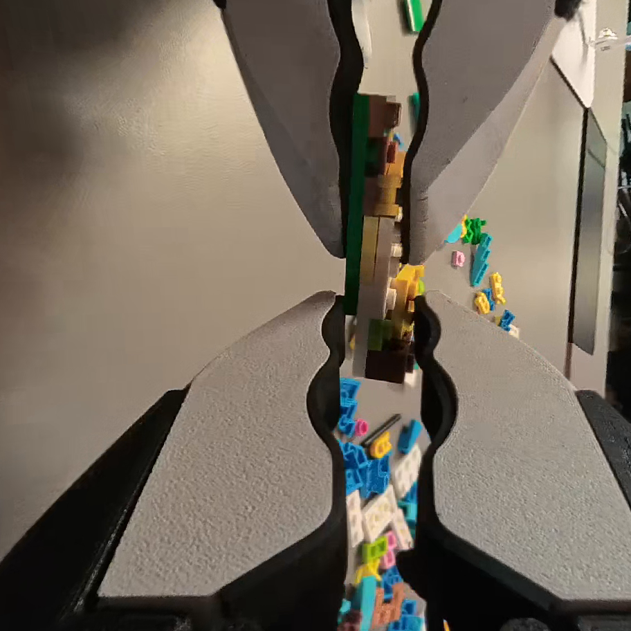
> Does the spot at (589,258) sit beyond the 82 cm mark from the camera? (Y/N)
N
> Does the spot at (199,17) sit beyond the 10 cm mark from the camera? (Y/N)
Y
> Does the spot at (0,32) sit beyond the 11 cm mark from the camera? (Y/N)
Y
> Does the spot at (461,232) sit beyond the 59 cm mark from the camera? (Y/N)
N
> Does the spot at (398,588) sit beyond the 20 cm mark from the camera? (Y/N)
Y
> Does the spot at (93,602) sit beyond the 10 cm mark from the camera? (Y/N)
N
